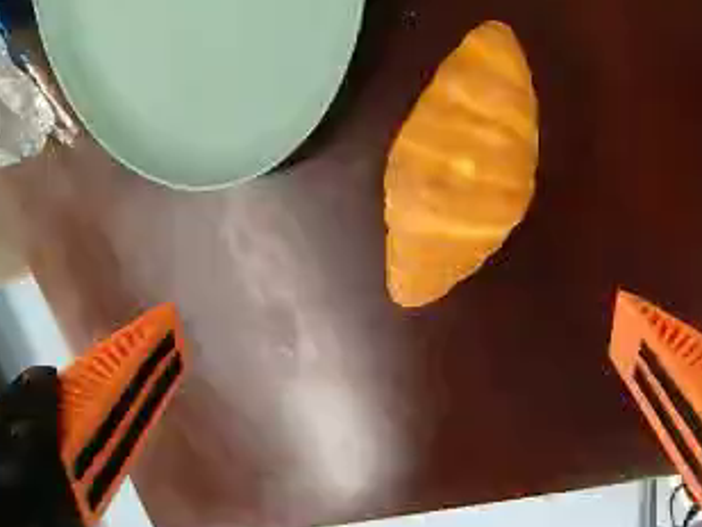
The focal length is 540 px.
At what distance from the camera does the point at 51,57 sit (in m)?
0.37

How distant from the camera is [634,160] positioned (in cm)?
22.8

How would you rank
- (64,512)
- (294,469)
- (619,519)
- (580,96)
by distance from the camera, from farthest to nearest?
(619,519), (294,469), (580,96), (64,512)

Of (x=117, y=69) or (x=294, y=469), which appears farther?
(x=294, y=469)

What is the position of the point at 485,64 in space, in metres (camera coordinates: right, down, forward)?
(0.058, -0.086, 0.222)

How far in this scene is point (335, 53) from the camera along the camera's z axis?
27.5cm

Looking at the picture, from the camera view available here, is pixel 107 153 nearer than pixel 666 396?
No

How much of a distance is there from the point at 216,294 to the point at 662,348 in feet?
0.98

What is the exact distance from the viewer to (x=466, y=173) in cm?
22.7

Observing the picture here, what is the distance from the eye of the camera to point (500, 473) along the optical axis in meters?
0.31

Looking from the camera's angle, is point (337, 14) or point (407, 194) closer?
point (407, 194)

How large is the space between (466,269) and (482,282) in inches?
1.12

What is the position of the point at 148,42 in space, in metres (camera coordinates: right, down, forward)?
(-0.129, -0.142, 0.346)

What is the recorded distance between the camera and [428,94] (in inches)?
9.42

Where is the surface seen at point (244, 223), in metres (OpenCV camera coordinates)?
(-0.068, -0.027, 0.357)

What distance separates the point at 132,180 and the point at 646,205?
1.092 ft

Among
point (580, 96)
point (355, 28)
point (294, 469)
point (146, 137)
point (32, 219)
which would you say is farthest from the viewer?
point (32, 219)

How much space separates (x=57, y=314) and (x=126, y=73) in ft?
0.76

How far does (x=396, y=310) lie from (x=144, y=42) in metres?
0.23

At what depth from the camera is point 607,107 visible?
227mm

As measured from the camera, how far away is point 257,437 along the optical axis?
0.41 metres

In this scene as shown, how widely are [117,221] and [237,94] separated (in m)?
0.16

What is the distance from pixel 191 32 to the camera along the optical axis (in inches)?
12.90
